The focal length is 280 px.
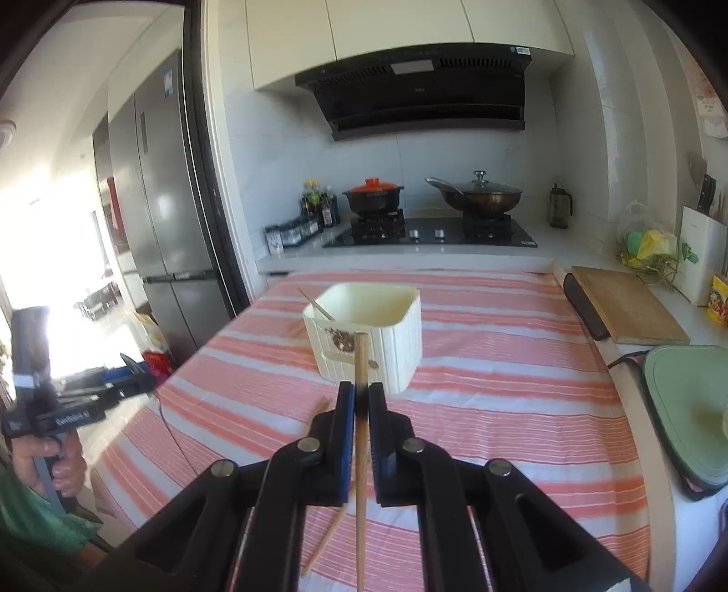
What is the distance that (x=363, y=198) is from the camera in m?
1.008

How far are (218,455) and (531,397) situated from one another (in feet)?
1.572

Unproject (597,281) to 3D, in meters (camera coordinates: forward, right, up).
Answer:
(0.467, 0.551, 0.078)

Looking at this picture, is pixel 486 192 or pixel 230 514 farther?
pixel 486 192

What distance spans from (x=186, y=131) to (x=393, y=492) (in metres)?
1.216

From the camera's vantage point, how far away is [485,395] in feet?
1.245

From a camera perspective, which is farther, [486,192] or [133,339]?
[133,339]

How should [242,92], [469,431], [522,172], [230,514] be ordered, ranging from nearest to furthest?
[230,514]
[469,431]
[242,92]
[522,172]

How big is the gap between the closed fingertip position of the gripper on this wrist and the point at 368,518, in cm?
22.6

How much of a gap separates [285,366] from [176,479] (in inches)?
11.58

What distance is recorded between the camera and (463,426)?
0.340 meters

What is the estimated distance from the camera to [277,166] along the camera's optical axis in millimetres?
1076

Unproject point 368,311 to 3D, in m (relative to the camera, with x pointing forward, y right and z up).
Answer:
(0.503, 0.016, 0.006)

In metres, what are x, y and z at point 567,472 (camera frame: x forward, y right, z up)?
(0.232, 0.258, -0.194)

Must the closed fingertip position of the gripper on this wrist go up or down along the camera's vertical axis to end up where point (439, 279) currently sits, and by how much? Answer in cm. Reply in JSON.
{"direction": "up", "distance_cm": 13.4}

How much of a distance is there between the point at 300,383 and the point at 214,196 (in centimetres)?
77.4

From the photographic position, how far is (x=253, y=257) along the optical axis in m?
1.000

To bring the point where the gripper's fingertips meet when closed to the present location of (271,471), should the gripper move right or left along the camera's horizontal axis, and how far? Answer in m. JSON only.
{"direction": "left", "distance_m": 0.025}

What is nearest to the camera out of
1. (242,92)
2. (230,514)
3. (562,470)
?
(230,514)

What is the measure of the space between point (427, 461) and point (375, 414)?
2.8 cm

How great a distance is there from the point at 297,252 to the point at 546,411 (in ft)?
3.081

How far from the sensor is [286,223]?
1085 mm

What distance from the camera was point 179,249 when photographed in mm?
1067

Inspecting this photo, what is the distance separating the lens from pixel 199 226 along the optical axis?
95.1cm

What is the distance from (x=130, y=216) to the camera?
1.097m

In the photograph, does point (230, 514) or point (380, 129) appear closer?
point (230, 514)

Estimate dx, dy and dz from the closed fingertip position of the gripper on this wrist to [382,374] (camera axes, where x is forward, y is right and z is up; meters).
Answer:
(0.271, 0.033, -0.049)
